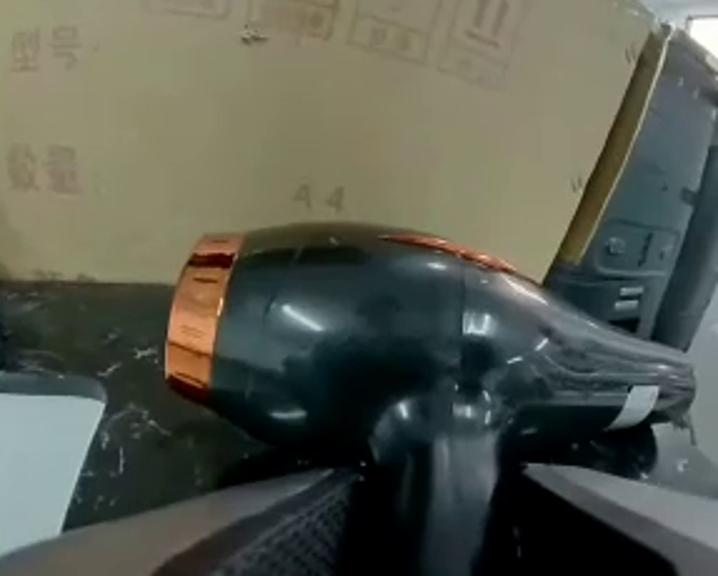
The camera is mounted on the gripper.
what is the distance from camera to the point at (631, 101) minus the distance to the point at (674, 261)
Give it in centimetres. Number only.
-55.5
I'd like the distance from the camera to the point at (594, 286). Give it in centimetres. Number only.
75.6
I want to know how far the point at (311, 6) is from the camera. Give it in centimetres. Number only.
19.5
